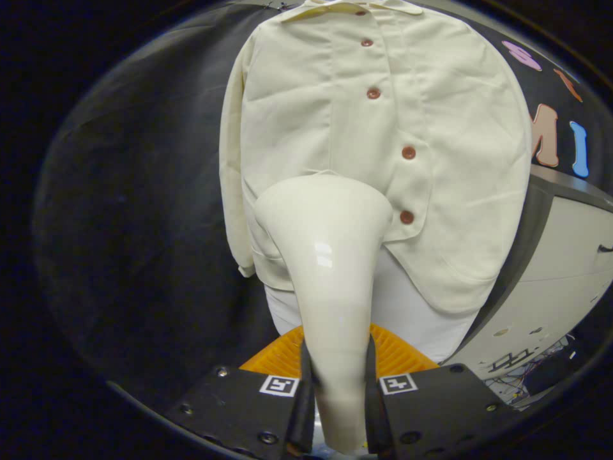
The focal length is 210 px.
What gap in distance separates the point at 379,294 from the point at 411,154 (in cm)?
18.6

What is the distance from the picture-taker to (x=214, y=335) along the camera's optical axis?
452mm

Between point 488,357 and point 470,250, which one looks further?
point 488,357

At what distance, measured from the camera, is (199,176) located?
45.7 centimetres

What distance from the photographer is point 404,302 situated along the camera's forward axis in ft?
0.714

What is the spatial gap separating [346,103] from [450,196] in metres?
0.144

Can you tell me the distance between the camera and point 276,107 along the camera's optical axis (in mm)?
181

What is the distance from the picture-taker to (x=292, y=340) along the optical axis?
0.111 metres

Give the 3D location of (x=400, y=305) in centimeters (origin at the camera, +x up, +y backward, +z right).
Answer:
(-10.8, -22.1, 11.4)

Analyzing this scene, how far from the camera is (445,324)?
0.201m

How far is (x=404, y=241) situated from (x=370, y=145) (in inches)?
4.55

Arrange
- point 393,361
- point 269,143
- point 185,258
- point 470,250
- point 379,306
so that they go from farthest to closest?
point 185,258 > point 379,306 > point 269,143 > point 470,250 > point 393,361

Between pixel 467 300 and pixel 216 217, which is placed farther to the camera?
pixel 216 217

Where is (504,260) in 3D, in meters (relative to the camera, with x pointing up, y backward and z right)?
(-0.039, -0.144, 0.213)

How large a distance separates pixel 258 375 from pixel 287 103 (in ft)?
0.816

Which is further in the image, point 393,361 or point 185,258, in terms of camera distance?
point 185,258

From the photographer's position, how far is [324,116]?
0.171 metres

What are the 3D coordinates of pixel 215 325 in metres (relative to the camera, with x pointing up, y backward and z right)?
(-0.287, -0.460, -0.261)

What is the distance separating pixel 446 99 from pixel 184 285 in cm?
61.4

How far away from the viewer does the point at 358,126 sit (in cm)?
16.5

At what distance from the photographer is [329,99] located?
0.533 feet

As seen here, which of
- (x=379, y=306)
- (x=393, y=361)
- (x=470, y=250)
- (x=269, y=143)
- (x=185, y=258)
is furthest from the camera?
(x=185, y=258)

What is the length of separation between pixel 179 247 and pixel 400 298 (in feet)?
1.583
